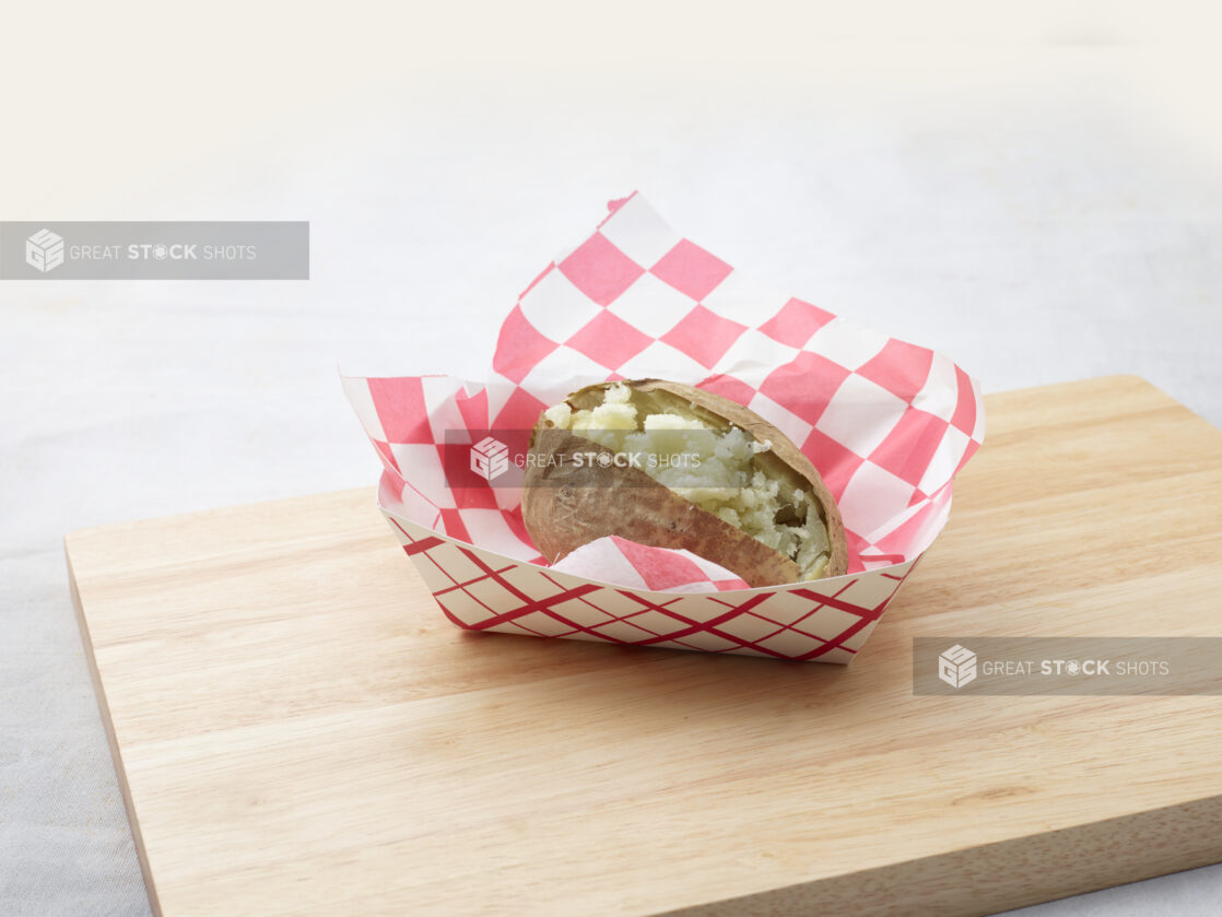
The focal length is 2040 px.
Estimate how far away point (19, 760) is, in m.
0.716
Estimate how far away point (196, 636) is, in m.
0.699
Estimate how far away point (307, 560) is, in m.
0.742
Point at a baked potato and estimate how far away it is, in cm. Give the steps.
Pixel: (673, 496)
Edge pixels: (531, 443), (842, 524)
Size in the image = √((842 - 531)² + (524 - 443)²) = 321 px
Physical size ≈ 10.7 cm
Distance = focal length · physical size / size in the image = 2040 · 10.7 / 321 = 68.0 cm
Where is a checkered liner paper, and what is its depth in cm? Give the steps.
Pixel: (705, 345)
Edge pixels: (378, 453), (979, 443)
Size in the image = √((979 - 378)² + (453 - 443)²) = 601 px
Physical size ≈ 21.6 cm
Distance = focal length · physical size / size in the image = 2040 · 21.6 / 601 = 73.3 cm
